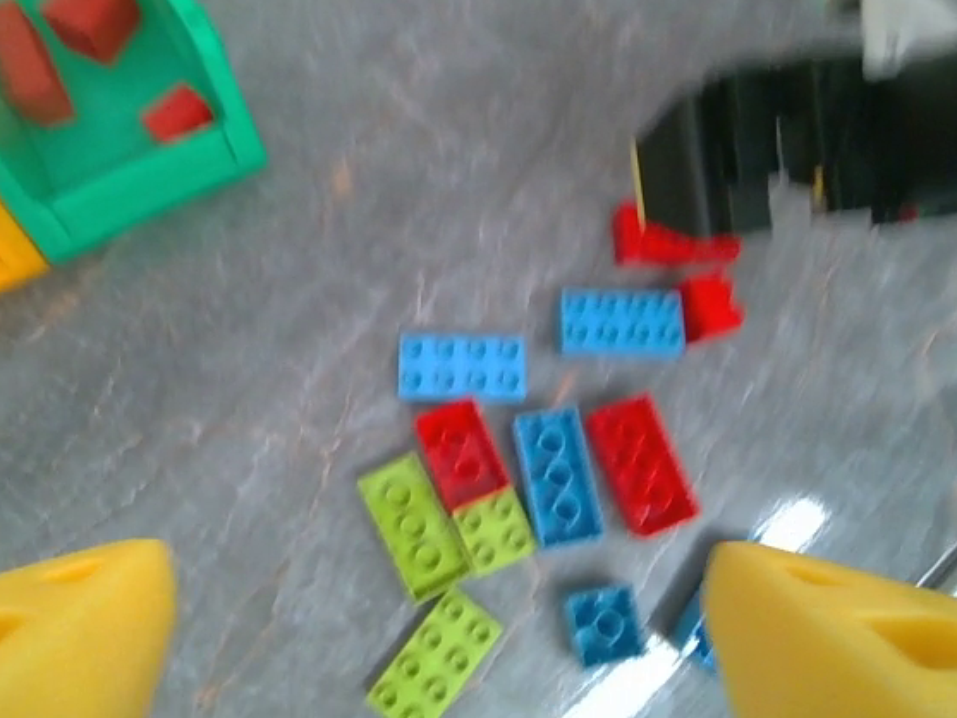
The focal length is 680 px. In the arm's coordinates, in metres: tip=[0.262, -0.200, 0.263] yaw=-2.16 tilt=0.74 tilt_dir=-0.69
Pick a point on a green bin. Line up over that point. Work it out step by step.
Green bin: at (224, 139)
Going straight down, the gripper lands at: (399, 534)
Error right in the image ~ -0.091 m
Error up in the image ~ 0.193 m
Image right, in the arm's axes = (cos(yaw), sin(yaw)) = (cos(-2.16), sin(-2.16)) = (-0.556, -0.831)
Image up, in the arm's axes = (-sin(yaw), cos(yaw)) = (0.831, -0.556)
Move = error right * image right + error up * image up = -0.091 * (-0.556, -0.831) + 0.193 * (0.831, -0.556) = (0.211, -0.032) m
Goal = tip + move = (0.262, -0.200) + (0.211, -0.032) = (0.473, -0.232) m
Length of the move = sqrt(0.211**2 + (-0.032)**2) = 0.213 m
Lined up before moving (within 0.02 m)? 0.213 >= 0.02, so no
